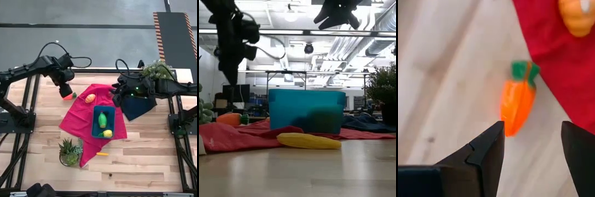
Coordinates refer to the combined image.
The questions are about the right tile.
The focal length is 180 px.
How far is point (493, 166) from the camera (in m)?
0.077
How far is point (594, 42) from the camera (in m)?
0.223
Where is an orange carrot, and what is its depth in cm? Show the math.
Pixel: (518, 103)
Edge pixels: (508, 136), (527, 61)
Size in pixels = √((527 - 508)² + (136 - 61)²) = 77 px
True size ≈ 9.0 cm
Depth = focal length · true size / size in pixels = 180 · 9.0 / 77 = 21.0 cm
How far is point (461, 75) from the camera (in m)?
0.225
